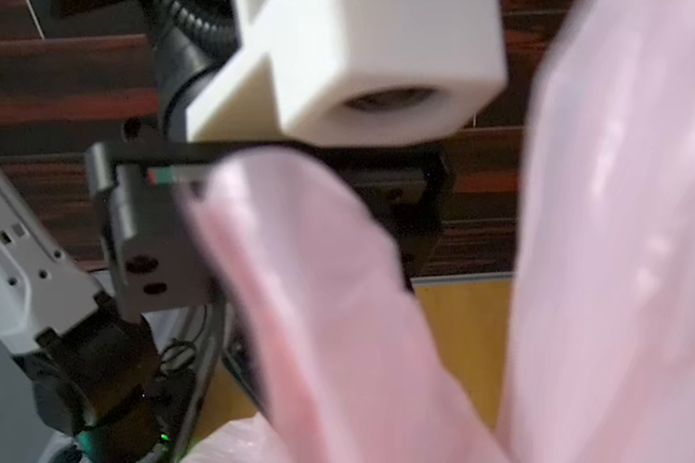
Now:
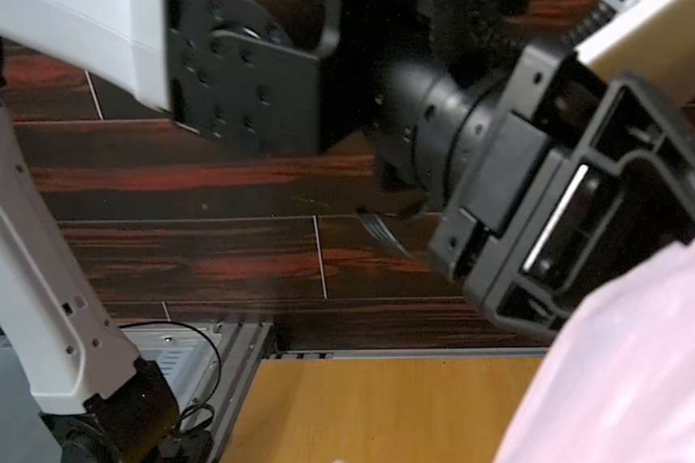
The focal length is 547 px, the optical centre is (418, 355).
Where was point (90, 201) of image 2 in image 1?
[39, 134]
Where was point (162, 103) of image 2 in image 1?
moved
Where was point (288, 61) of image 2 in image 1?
moved
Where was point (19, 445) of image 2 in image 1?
out of view
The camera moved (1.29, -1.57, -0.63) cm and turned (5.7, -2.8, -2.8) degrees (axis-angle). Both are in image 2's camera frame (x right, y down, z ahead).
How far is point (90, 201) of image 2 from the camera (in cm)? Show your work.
Match in image 1: (39, 134)
Lens distortion: small, but non-square pixels can throw off triangulation
Depth ~ 68.0 cm
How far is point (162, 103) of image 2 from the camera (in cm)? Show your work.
Match in image 1: it moved, so can't triangulate
Depth ~ 22.8 cm
